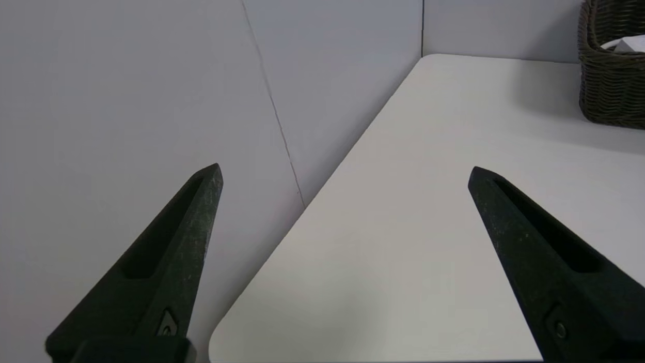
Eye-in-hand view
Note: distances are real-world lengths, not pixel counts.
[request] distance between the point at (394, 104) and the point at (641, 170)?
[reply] 30.1cm
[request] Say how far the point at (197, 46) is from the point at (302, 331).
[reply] 23.9cm
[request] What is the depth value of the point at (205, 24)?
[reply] 23.5cm
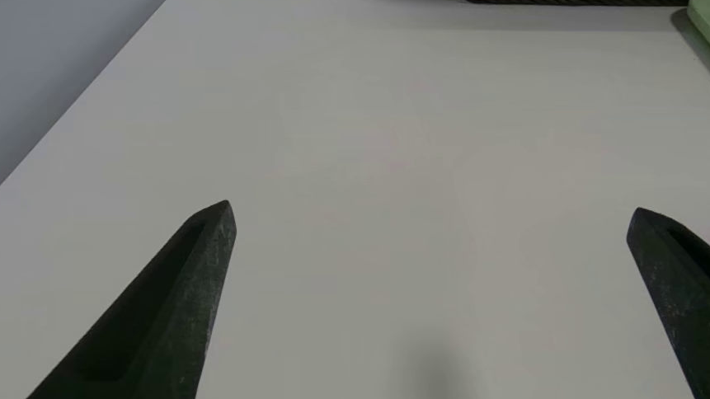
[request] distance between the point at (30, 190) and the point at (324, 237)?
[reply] 16.3cm
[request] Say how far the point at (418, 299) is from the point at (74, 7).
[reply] 32.2cm
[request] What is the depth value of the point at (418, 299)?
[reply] 21.6cm
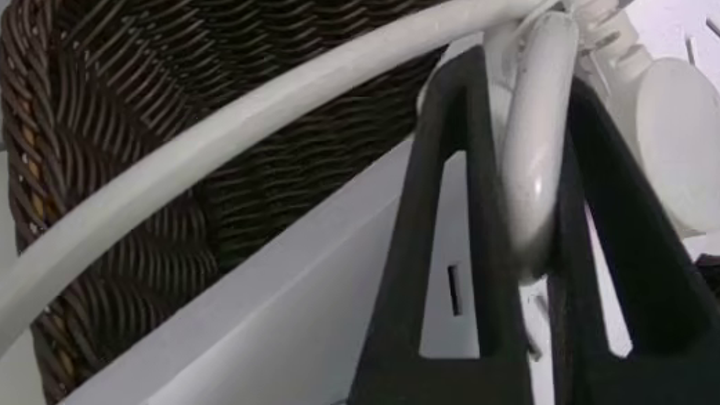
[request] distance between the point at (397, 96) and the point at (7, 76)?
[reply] 15.5cm
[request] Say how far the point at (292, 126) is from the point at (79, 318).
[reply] 14.4cm
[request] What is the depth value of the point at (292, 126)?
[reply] 37.2cm
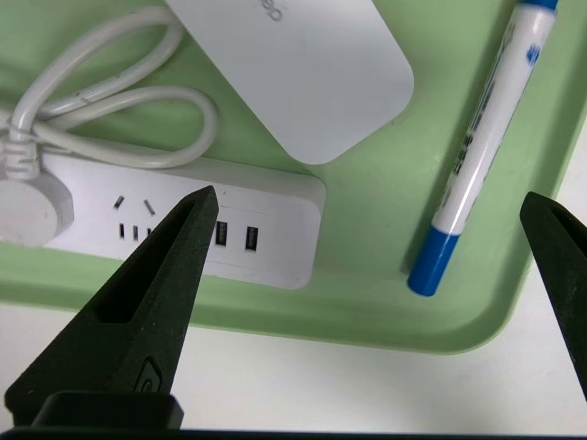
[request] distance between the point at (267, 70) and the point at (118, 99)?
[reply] 7.3cm
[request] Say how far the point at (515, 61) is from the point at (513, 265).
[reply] 10.7cm
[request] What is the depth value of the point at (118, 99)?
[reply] 18.5cm
